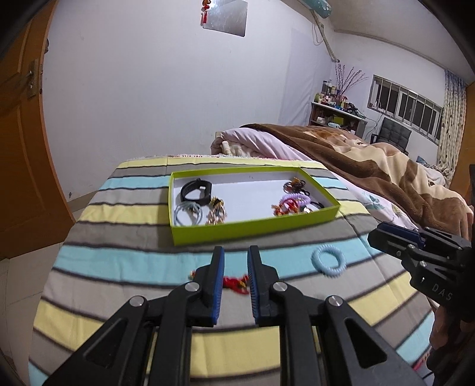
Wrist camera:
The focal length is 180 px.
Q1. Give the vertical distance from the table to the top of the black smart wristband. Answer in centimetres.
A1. 2.0 cm

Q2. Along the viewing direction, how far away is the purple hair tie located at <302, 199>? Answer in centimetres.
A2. 32.7 cm

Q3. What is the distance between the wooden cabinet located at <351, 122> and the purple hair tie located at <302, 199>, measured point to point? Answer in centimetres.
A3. 234.0 cm

